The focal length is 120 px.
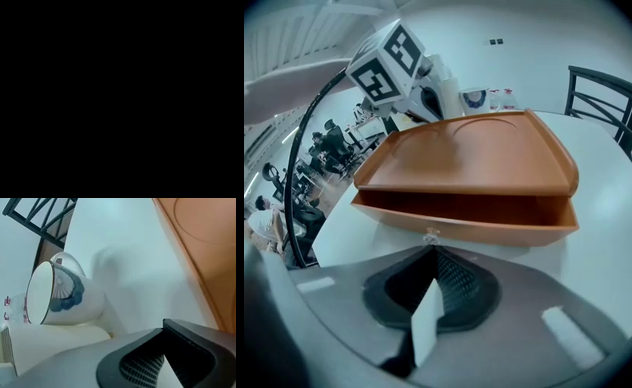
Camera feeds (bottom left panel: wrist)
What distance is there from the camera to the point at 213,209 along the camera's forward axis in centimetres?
6.1

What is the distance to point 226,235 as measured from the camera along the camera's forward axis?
0.06 metres

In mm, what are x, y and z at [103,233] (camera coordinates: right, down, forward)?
(-37, -122, 235)

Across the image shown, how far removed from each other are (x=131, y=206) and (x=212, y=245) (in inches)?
8.51

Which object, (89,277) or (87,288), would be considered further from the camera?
(89,277)

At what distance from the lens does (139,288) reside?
172mm

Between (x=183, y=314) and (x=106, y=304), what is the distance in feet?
0.39

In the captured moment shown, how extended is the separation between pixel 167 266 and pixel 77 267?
0.14 metres

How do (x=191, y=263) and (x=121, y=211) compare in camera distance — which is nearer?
(x=191, y=263)

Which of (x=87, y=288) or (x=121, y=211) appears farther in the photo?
(x=121, y=211)

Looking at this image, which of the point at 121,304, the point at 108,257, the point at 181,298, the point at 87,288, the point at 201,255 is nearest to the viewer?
the point at 201,255

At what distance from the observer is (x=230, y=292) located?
54 mm

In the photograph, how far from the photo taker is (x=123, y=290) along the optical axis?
185 millimetres

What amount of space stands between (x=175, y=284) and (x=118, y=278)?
0.298 feet

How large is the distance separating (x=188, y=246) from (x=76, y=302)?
12.8 cm

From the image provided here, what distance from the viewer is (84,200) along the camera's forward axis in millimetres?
320

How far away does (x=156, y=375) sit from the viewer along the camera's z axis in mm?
95

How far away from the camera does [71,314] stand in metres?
0.14

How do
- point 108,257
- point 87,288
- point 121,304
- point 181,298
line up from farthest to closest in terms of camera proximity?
point 108,257, point 121,304, point 87,288, point 181,298

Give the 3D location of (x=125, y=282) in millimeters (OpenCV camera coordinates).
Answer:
(12, -16, 186)

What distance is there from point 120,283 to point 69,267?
0.09 meters

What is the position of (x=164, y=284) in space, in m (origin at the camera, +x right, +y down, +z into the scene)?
(0.063, -0.010, 0.152)

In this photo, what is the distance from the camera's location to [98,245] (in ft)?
0.77
